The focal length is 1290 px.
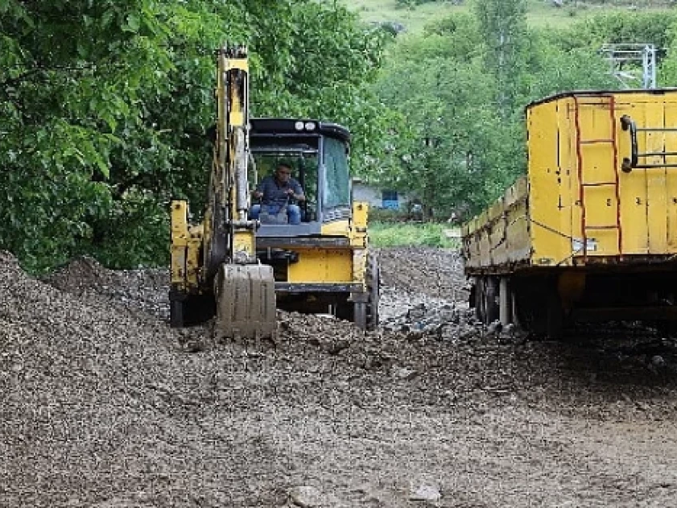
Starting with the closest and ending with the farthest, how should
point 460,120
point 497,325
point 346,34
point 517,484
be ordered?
point 517,484
point 497,325
point 346,34
point 460,120

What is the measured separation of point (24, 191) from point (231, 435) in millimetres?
7345

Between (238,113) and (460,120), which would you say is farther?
(460,120)

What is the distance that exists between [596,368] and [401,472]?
5524 millimetres

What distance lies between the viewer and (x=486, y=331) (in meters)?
16.2

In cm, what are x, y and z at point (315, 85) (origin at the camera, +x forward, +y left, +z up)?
(2388, 43, 312)

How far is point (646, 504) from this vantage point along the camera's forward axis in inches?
236

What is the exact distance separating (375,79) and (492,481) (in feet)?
67.1

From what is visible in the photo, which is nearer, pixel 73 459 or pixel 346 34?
pixel 73 459

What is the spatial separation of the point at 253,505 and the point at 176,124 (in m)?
13.6

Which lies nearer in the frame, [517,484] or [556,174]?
[517,484]

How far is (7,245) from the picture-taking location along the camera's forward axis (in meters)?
15.3

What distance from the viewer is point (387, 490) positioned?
247 inches

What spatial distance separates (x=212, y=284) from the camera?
13.2 m

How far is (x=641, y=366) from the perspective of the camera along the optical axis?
12.0 meters

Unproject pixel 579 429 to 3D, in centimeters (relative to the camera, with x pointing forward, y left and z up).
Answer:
(838, -157, -114)

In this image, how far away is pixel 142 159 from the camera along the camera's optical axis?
18.4 meters

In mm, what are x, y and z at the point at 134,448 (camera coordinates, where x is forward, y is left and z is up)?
(7201, 1140, -1082)

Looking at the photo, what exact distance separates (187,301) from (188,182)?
614cm

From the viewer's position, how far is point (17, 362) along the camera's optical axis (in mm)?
8799

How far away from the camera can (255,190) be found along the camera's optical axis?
14.9 m

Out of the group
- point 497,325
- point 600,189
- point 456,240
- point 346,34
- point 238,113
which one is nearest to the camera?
point 600,189

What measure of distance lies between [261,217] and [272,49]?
7.12 metres
